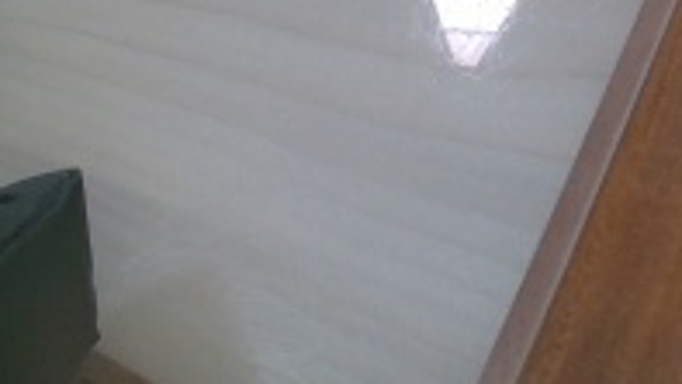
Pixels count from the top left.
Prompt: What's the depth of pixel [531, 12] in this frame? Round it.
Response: 6 in

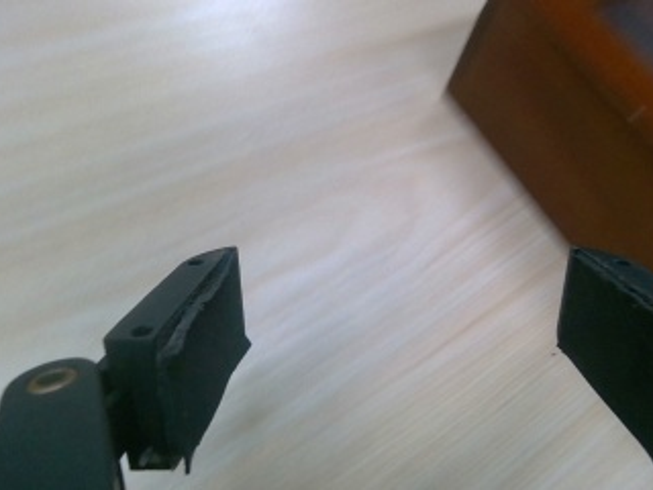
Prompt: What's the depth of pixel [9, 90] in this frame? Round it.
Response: 7 in

